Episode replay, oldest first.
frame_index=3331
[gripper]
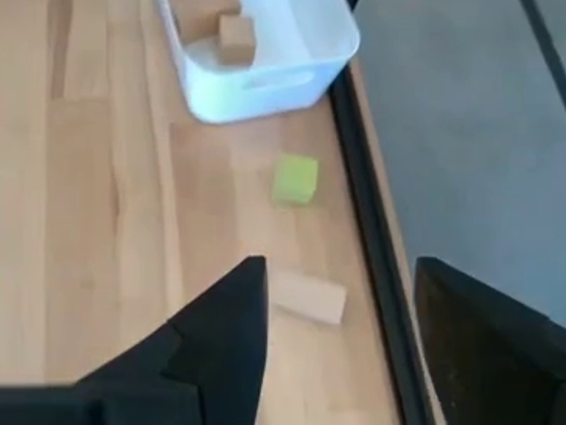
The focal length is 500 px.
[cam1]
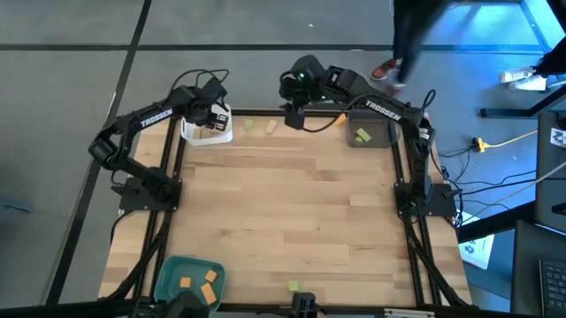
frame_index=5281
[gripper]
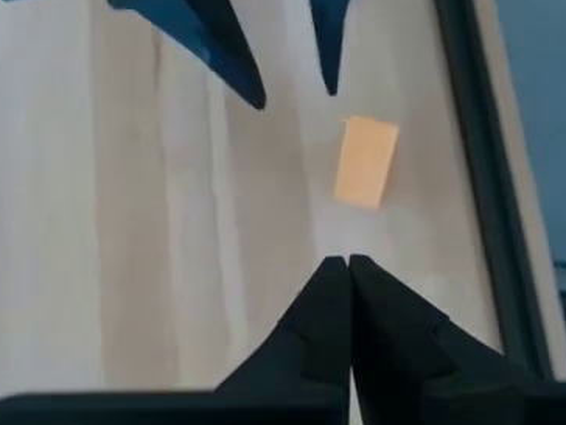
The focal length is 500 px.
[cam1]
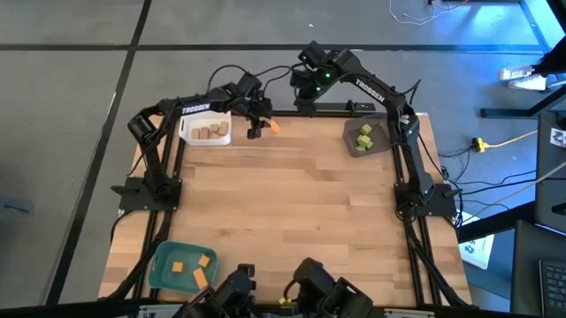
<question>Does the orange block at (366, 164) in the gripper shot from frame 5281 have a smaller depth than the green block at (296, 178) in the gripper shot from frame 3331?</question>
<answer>Yes.</answer>
